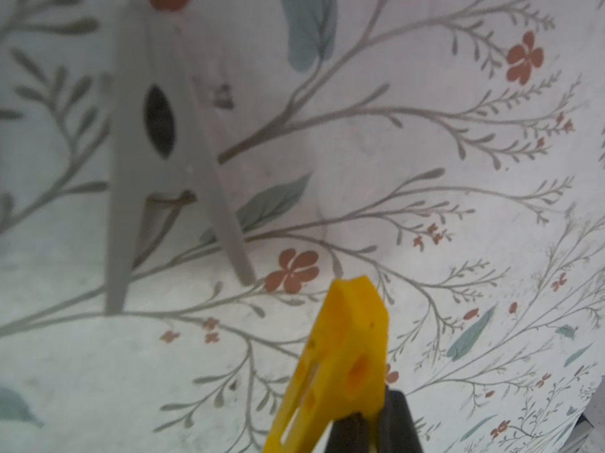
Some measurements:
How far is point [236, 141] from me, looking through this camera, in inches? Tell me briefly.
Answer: Roughly 3.2 in from the viewpoint.
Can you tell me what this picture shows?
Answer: It shows a yellow clothespin at the dark tips of a gripper and a pale grey clothespin, over a surface with a floral pattern.
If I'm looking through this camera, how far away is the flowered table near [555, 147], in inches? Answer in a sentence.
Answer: That's 4.6 in.
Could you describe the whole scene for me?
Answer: A light surface printed with winding branches, reddish flowers and grey-green leaves fills the view. A pale grey clothespin is at the upper left, looking a little blurry, and a bright yellow one is near the bottom centre at the dark tips of the gripper. A small part of something dark and yellow shows in the bottom right corner.
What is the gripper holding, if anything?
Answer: A yellow clothespin.
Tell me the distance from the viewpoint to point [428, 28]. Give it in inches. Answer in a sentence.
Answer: It's about 3.2 in away.
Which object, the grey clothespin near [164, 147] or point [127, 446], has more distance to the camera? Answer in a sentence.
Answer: Point [127, 446] is deeper.
